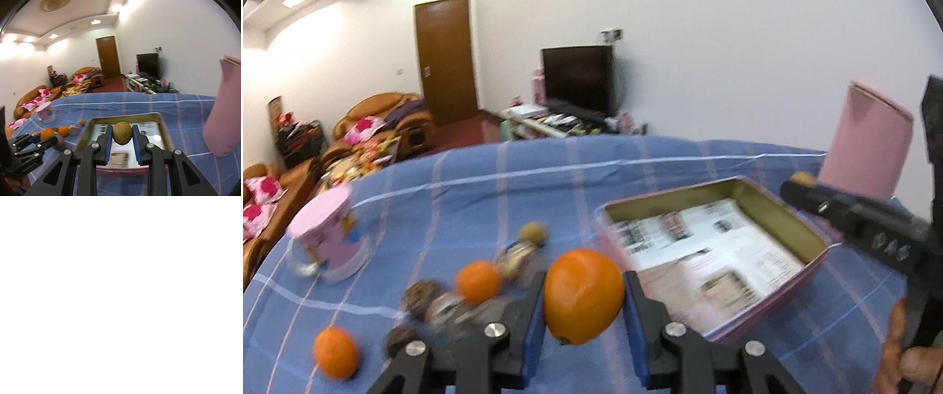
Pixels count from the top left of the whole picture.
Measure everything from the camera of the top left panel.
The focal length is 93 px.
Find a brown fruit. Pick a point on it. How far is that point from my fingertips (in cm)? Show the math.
Where the fingertips would meet: at (122, 129), depth ≈ 12.9 cm
Brown fruit: at (122, 133), depth ≈ 10.4 cm
Forward = object depth - fingertip depth = 10.4 - 12.9 = -2.5 cm
Right of the fingertips ≈ 0.0 cm
Down from the fingertips ≈ -0.2 cm
Straight-line distance = √(forward² + right² + down²) = √((-2.5)² + 0.0² + (-0.2)²) = 2.5 cm
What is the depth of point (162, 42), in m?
1.151
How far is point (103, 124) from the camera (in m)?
0.273
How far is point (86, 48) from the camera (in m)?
3.491
